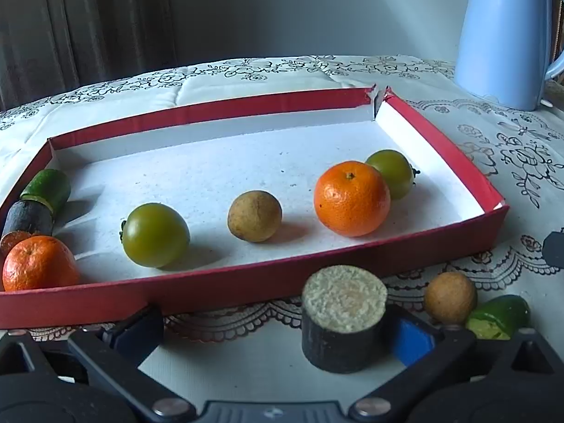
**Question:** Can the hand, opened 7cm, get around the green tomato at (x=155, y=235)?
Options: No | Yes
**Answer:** Yes

